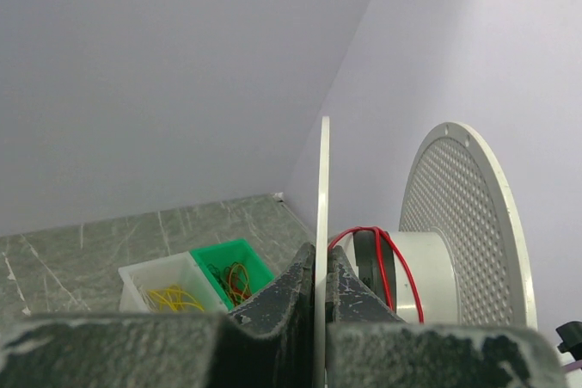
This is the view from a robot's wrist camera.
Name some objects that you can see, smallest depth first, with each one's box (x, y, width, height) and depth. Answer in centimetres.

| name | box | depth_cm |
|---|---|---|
| white plastic bin | [119, 252, 108, 60] | 67.3 |
| green plastic bin | [190, 238, 84, 73] | 73.6 |

